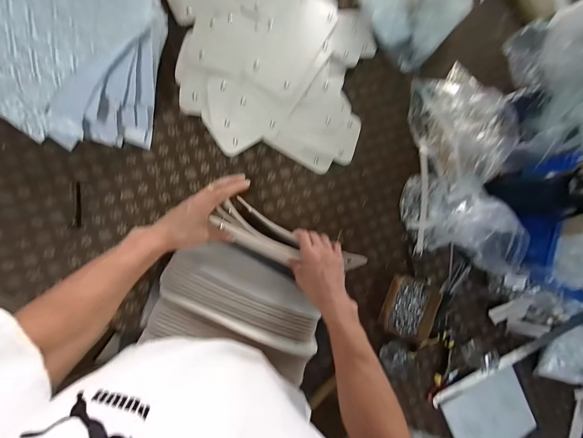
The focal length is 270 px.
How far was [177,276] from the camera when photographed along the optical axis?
47.4 centimetres

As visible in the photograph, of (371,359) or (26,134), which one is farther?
(26,134)

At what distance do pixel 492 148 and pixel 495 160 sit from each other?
0.034 metres

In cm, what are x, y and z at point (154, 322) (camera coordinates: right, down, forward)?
(-23.9, 17.9, 46.5)

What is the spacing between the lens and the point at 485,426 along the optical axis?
0.702 metres

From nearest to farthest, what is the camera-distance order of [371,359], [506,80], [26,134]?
[371,359] < [26,134] < [506,80]

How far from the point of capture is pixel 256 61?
581 millimetres

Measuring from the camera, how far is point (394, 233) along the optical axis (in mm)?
687

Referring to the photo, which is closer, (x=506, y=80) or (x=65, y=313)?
(x=65, y=313)

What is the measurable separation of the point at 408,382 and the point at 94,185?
85.3 cm

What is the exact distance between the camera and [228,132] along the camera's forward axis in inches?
23.40

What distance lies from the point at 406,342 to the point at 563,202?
46.7cm

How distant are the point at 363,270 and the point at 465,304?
0.299 m

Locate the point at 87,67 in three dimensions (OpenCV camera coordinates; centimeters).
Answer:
(-33.7, -25.0, 44.3)

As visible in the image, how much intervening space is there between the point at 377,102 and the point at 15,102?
72.8 cm

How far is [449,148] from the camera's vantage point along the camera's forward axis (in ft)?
2.189

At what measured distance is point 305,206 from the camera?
64.4cm

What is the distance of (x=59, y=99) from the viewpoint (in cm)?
45.4

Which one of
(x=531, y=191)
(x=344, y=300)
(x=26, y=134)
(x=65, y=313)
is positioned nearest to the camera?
(x=65, y=313)

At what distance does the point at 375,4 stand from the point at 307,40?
205mm

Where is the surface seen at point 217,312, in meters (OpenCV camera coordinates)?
(-0.130, 0.164, 0.473)

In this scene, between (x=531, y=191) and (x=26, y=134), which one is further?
(x=531, y=191)

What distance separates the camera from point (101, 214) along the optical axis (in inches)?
21.75
